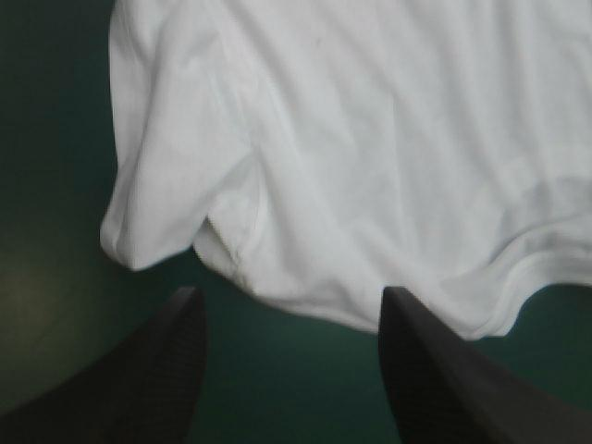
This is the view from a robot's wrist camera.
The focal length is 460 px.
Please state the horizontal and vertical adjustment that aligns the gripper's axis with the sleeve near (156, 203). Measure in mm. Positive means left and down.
(76, 22)
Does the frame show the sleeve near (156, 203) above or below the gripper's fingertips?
above
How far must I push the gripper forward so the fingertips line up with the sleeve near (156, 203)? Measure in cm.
13.9
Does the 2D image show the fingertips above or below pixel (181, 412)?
above
